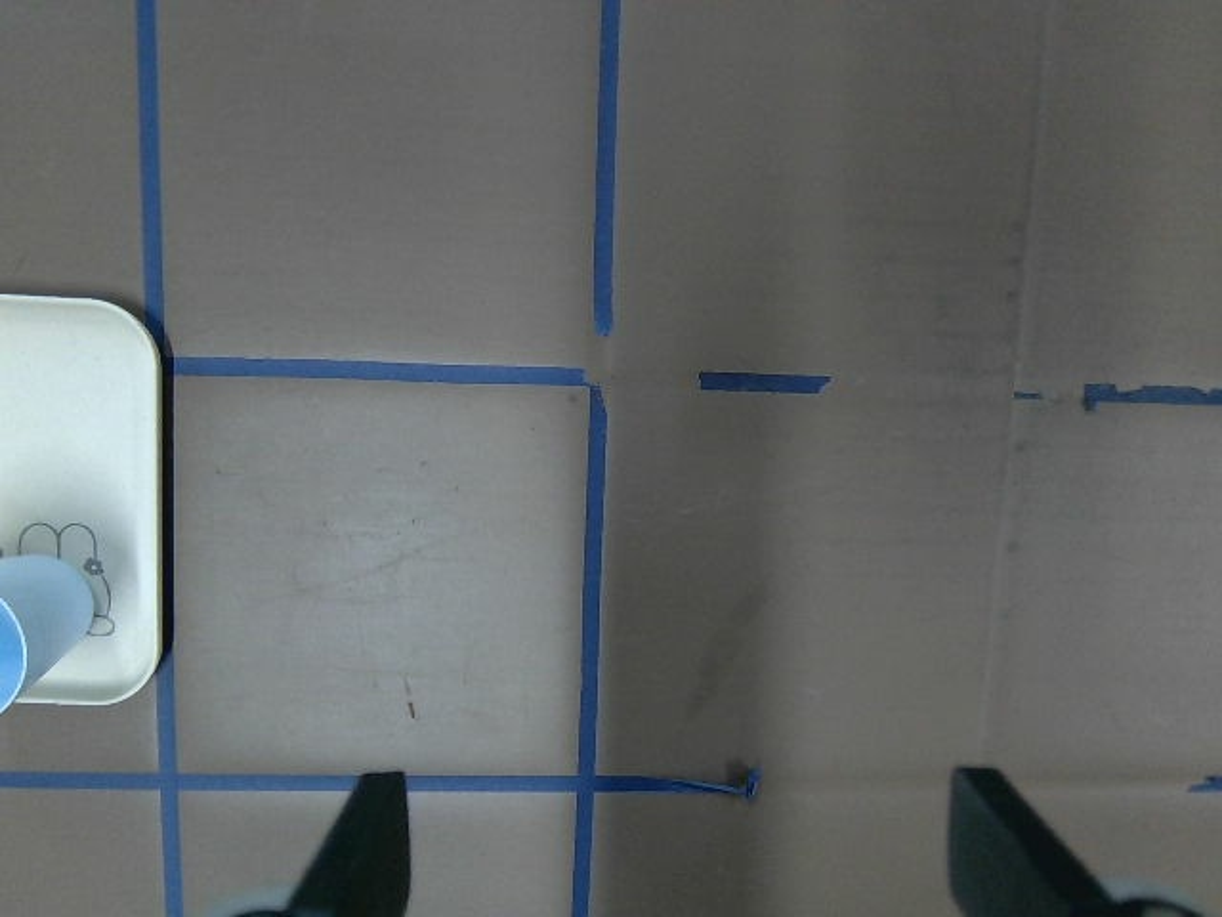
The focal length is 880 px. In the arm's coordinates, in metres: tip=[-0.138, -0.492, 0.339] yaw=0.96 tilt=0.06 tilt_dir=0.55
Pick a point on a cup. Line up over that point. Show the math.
Cup: at (44, 591)
Going straight down, the gripper lands at: (606, 487)
Error right in the image ~ -0.284 m
Error up in the image ~ -0.040 m
Image right, in the arm's axes = (cos(yaw), sin(yaw)) = (cos(0.96), sin(0.96)) = (0.574, 0.819)
Image up, in the arm's axes = (-sin(yaw), cos(yaw)) = (-0.819, 0.574)
Move = error right * image right + error up * image up = -0.284 * (0.574, 0.819) + (-0.040) * (-0.819, 0.574) = (-0.130, -0.256) m
New position = tip + move = (-0.138, -0.492) + (-0.130, -0.256) = (-0.268, -0.748) m
Distance to move = sqrt((-0.130)**2 + (-0.256)**2) = 0.287 m
Lined up before the move (within 0.02 m)? 0.287 >= 0.02, so no
